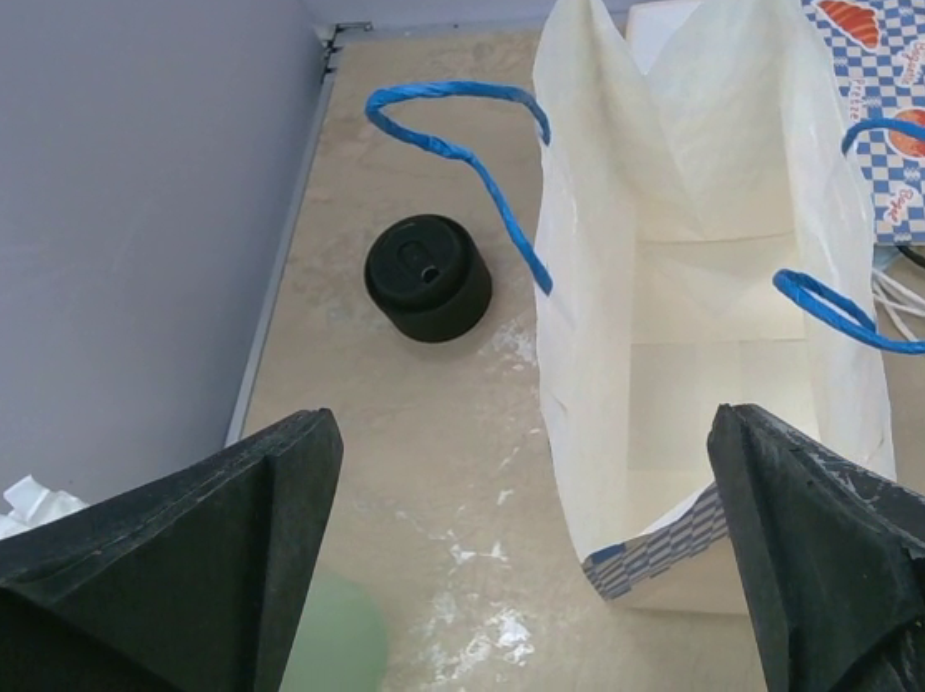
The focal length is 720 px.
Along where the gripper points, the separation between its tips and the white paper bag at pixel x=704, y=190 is 26.0 cm.
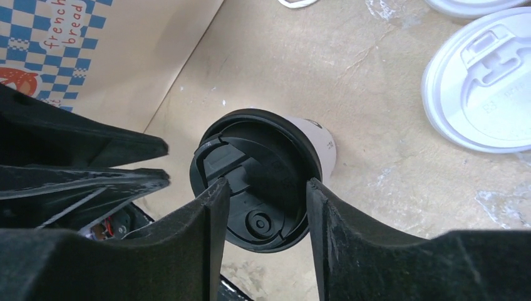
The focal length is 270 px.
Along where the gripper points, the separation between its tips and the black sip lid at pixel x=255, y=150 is 1.3 cm.
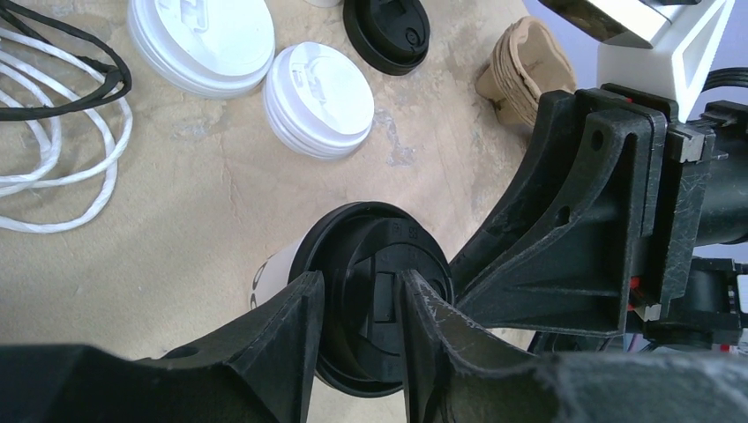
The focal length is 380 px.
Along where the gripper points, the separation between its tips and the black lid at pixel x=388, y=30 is 26.0 cm.
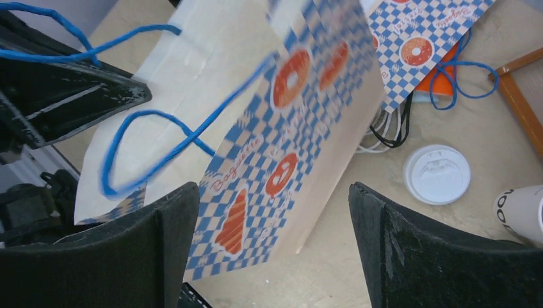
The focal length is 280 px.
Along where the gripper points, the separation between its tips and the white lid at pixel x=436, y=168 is 15.9 cm.
